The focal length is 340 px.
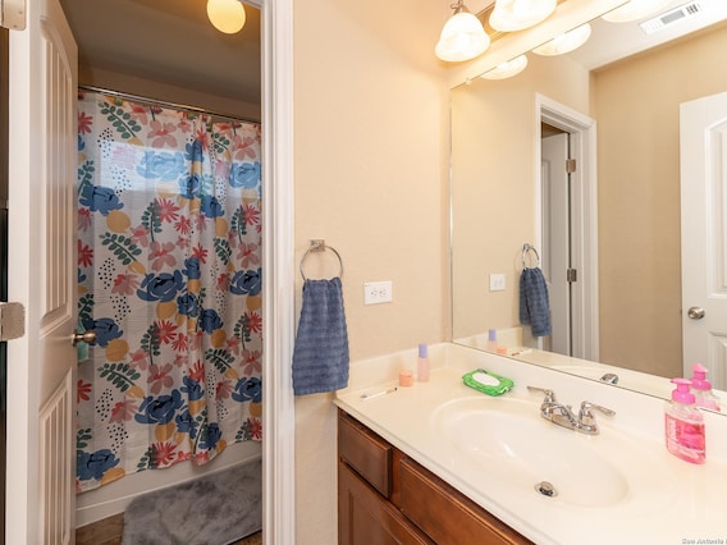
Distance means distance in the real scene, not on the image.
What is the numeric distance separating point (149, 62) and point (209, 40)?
0.48 metres

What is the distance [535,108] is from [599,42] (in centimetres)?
25

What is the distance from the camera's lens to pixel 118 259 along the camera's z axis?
186 centimetres

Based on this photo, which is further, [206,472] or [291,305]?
[206,472]

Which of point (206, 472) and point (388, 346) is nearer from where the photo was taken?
point (388, 346)

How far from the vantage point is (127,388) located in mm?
1891

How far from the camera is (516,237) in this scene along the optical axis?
1314mm

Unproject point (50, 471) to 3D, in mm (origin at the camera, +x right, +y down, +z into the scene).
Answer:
(-884, 565, 1015)

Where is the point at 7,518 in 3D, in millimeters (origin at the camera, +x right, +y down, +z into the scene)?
(-763, 530, 774)

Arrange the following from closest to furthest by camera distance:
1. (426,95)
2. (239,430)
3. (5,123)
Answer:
(5,123), (426,95), (239,430)

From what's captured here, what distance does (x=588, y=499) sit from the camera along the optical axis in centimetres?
77

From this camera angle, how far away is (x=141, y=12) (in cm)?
169

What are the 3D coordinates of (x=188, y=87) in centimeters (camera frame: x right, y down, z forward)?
(-118, -126, 239)

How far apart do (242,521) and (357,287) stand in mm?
1417

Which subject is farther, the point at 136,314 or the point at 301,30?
the point at 136,314

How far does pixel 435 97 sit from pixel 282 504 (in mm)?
1621

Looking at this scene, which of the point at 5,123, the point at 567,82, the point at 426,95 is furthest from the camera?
the point at 426,95

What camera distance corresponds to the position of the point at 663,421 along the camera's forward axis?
0.83 metres

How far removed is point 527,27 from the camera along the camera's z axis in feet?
3.75

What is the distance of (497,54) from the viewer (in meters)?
1.27

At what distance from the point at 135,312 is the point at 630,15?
242 cm

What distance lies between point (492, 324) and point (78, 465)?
2.13 meters

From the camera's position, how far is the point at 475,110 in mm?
1407
